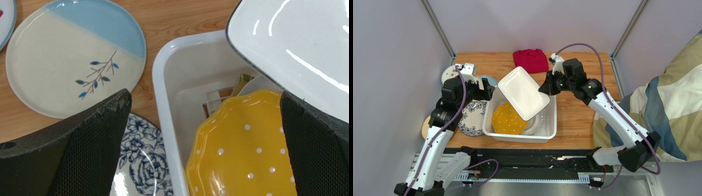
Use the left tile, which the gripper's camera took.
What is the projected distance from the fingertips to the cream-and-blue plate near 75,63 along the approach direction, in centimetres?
Approx. 19.0 centimetres

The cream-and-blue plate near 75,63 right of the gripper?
No

